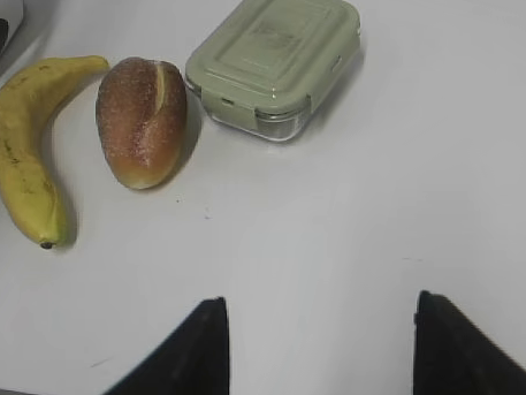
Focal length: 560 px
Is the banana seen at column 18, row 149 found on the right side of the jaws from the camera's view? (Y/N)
N
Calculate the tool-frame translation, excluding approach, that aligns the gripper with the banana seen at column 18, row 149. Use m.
The in-plane displacement from the gripper axis to the banana seen at column 18, row 149 amounts to 0.211 m to the left and 0.051 m down.
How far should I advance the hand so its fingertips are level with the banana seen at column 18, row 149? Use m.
Along the gripper's pointing direction, the banana seen at column 18, row 149 lies ahead of the fingertips by 0.300 m.
